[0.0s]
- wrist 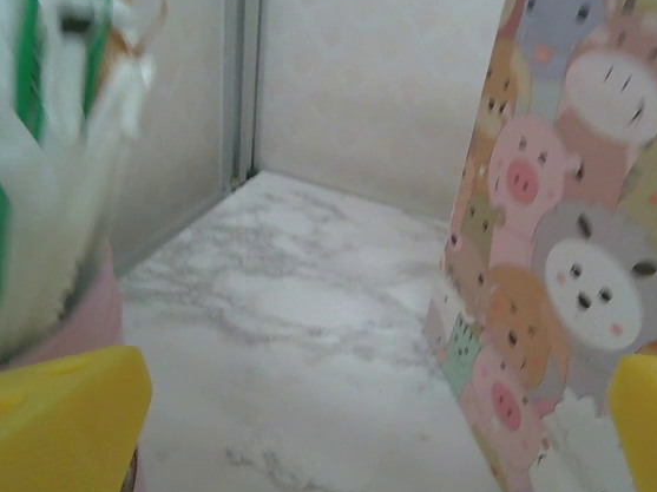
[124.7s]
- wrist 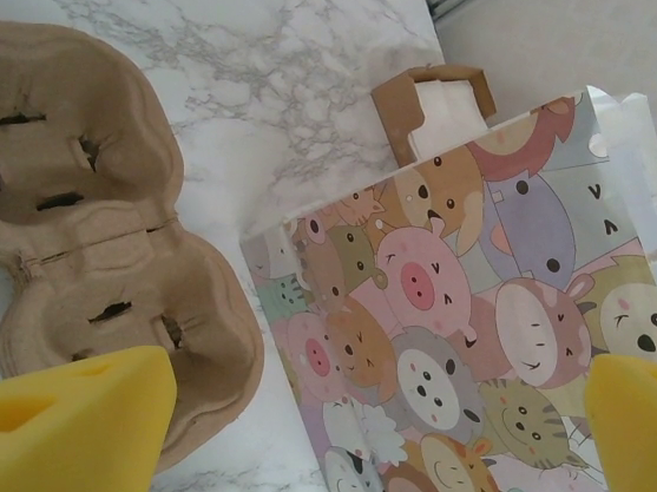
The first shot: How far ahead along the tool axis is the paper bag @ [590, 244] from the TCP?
3.5 inches

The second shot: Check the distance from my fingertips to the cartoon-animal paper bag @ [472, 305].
5.5 inches

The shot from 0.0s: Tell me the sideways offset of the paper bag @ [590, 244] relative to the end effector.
3.3 inches right

